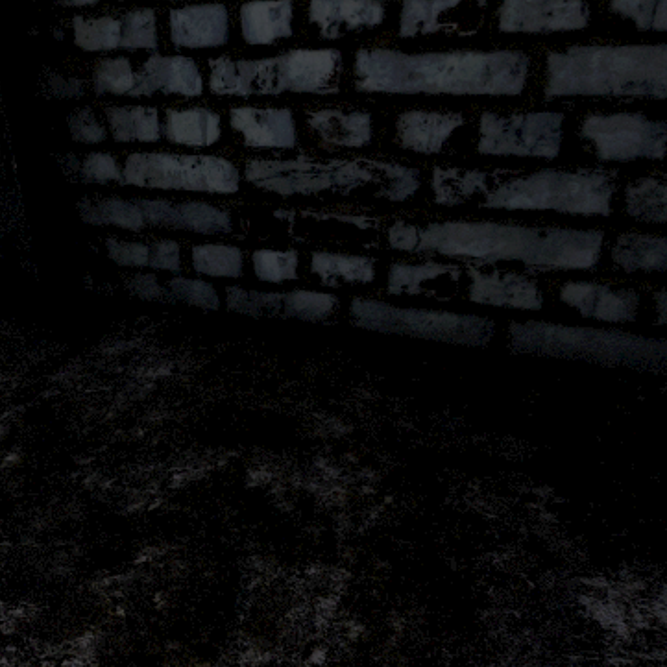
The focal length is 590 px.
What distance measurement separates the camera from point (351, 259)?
128 inches

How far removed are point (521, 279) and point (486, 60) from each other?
106 centimetres

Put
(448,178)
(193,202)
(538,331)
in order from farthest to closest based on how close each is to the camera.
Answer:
(193,202) → (538,331) → (448,178)

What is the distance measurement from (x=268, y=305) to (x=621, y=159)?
1.97 m

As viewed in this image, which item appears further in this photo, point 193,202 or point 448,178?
point 193,202

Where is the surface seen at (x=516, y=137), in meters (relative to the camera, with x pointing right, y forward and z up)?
(0.83, 2.76, 0.91)

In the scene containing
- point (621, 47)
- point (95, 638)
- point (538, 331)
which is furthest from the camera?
point (538, 331)

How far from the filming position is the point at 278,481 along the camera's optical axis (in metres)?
2.32

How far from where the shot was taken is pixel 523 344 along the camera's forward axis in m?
3.18

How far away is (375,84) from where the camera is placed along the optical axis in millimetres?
2834

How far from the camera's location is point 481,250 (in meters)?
3.03

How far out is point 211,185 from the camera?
3.32 m

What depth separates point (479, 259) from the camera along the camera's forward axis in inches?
120

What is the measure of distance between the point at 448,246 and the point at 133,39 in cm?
203

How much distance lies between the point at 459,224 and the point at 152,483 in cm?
189

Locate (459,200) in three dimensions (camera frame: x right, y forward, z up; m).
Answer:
(0.61, 2.96, 0.67)

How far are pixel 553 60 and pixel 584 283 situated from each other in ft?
3.41

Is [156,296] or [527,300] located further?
[156,296]

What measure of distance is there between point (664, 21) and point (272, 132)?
1.78m

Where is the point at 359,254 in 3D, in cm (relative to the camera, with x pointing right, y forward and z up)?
(13, 323, 44)

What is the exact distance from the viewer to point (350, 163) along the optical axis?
9.96ft

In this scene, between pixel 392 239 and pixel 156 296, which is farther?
pixel 156 296

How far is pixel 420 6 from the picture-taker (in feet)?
8.66
